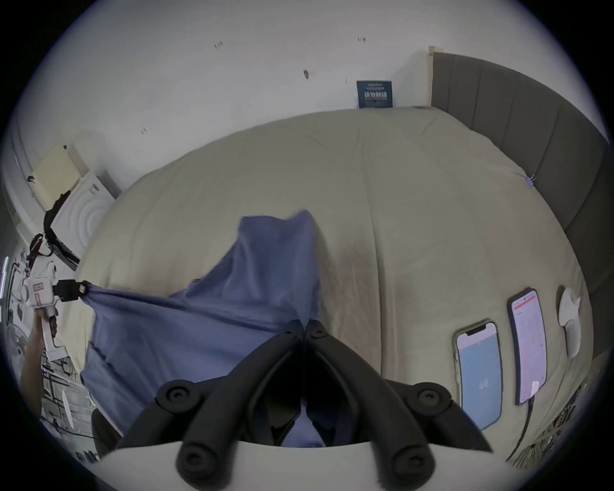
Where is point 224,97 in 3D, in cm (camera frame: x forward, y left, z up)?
(62.0, 39.4, 71.3)

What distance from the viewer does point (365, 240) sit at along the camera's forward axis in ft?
0.773

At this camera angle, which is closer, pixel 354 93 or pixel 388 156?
pixel 388 156

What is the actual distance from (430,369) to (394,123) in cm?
61.8

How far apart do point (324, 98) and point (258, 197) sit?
2.327 ft

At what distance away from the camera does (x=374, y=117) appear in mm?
496

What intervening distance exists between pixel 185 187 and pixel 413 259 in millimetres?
590

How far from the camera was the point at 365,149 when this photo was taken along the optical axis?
362 millimetres

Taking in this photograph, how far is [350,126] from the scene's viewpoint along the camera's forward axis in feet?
1.530

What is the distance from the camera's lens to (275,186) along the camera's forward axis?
0.342 m

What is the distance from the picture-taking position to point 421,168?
0.295 meters

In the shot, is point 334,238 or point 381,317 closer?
point 381,317

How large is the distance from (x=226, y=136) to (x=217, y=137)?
150 millimetres

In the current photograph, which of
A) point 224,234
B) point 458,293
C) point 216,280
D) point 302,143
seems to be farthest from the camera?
point 302,143

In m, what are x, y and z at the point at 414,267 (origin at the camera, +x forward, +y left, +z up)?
(0.200, -0.134, -0.027)

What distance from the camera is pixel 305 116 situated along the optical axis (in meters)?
0.623

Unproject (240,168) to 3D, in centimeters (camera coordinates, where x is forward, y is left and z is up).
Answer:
(42.6, 17.4, 20.2)

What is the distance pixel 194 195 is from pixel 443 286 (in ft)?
1.775

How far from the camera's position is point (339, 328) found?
0.183 m

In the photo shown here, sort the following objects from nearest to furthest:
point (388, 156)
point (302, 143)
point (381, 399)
1. point (381, 399)
2. point (388, 156)
3. point (302, 143)

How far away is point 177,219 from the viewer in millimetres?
361

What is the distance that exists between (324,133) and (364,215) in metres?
0.346

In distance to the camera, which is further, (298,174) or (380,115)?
(380,115)
